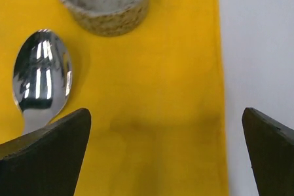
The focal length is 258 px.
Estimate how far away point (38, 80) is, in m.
0.171
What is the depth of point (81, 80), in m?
0.190
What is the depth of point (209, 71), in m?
0.203
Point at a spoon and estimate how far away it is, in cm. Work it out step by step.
Pixel: (42, 77)
Endpoints: (12, 81), (71, 81)
Span in pixels = 71 - 12 = 59 px
True span: about 3.8 cm
Distance = focal length * true span / span in pixels = 258 * 3.8 / 59 = 16.6 cm
